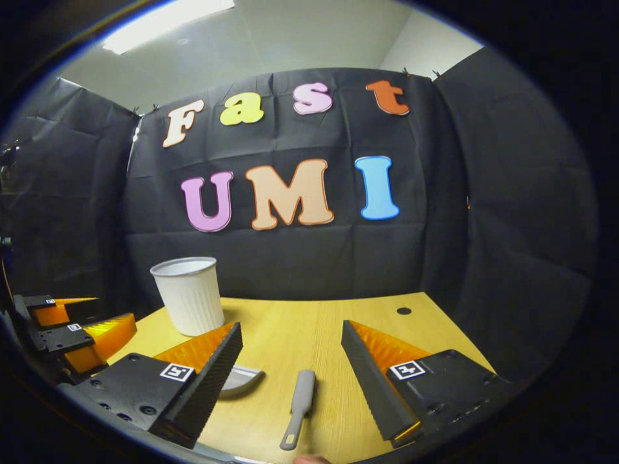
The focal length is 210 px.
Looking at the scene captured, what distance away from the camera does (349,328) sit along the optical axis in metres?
0.124

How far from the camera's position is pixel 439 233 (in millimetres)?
642

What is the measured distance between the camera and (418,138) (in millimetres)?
605

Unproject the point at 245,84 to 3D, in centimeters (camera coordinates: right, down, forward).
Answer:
(-24.6, -70.7, 62.3)

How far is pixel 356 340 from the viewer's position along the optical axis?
105 mm

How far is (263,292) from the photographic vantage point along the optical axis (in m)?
0.702

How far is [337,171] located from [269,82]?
0.521 m

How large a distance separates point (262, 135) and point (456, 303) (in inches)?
42.83

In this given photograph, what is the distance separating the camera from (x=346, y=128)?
24.51 inches

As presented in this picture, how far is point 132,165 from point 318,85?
3.147 ft

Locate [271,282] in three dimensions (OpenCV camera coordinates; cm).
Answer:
(-13.1, 20.2, 69.5)

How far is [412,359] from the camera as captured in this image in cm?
7.6

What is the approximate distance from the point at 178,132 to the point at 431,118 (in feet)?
3.416

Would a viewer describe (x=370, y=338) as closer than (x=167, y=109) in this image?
Yes

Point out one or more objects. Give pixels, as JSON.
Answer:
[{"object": "small grey broom", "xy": [298, 399]}, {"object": "dustpan", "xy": [240, 379]}]

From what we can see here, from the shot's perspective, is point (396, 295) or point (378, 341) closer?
point (378, 341)

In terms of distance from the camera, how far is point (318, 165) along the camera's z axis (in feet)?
2.109
